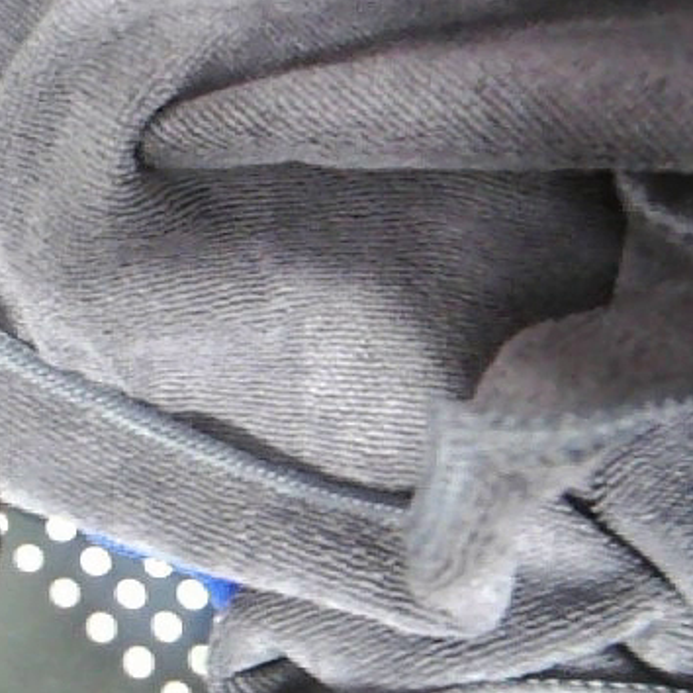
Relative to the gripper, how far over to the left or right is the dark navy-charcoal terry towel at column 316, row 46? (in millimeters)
4 mm left
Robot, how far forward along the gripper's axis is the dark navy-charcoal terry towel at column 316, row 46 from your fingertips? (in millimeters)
approx. 49 mm
